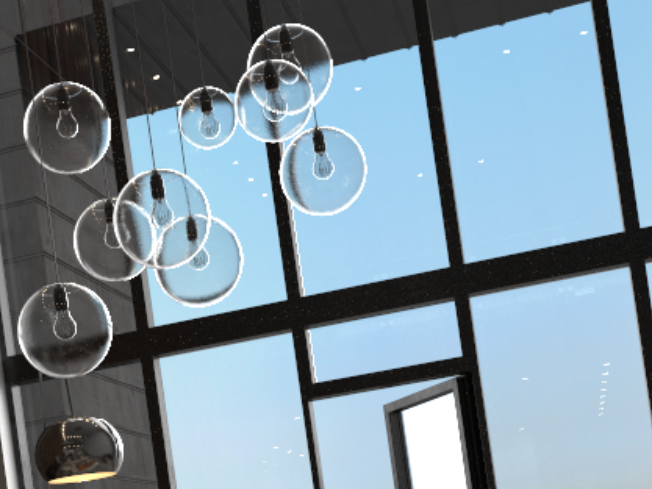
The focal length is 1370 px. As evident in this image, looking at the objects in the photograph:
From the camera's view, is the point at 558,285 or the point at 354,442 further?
the point at 354,442

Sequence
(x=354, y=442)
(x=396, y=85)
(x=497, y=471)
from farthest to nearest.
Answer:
(x=354, y=442), (x=396, y=85), (x=497, y=471)

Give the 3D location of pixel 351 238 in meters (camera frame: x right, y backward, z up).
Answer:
(0.13, -7.59, 0.02)

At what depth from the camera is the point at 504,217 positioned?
7.46 metres

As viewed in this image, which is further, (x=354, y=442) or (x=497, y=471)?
(x=354, y=442)

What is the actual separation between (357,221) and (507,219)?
773 millimetres

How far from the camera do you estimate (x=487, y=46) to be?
7.67 metres

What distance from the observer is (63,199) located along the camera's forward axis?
7.95 m

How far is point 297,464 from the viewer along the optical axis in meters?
7.39

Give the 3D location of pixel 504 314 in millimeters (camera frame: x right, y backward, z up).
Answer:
(914, -7360, -372)

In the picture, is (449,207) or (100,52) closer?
(449,207)

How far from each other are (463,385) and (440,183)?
104 cm

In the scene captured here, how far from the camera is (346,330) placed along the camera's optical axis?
295 inches

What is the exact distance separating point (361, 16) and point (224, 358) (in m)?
1.93

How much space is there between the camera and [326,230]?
763 cm

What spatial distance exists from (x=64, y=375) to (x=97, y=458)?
1370 millimetres

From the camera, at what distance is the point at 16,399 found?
303 inches

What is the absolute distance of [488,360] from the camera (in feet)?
24.0

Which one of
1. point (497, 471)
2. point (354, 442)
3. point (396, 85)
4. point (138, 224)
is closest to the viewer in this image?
point (138, 224)

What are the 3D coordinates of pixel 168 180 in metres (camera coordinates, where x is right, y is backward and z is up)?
(-0.38, -3.37, 0.15)

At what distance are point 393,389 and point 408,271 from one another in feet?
58.2

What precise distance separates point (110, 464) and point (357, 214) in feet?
10.3

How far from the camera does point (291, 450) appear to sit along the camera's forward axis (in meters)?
7.41
